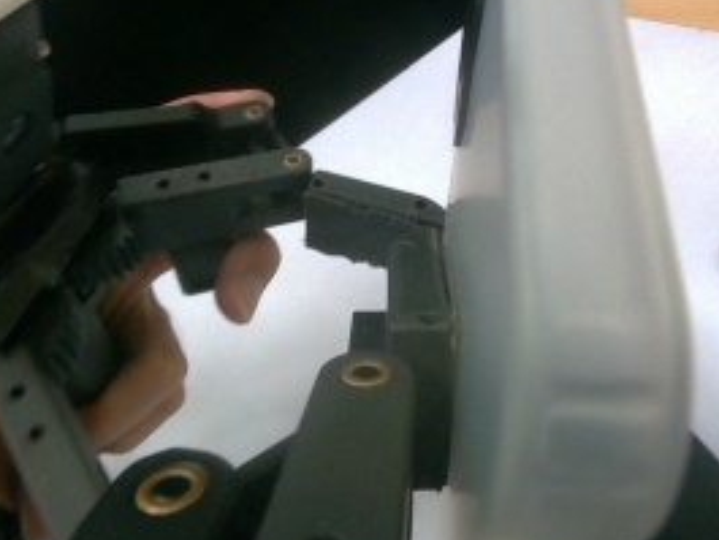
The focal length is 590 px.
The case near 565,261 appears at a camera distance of 5.8 cm.
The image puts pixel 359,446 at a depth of 6.4 cm.
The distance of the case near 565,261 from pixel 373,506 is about 3.0 cm.
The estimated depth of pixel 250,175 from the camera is 15.1 cm.
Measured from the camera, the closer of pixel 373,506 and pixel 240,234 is pixel 373,506.
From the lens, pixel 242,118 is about 16.1 cm away.
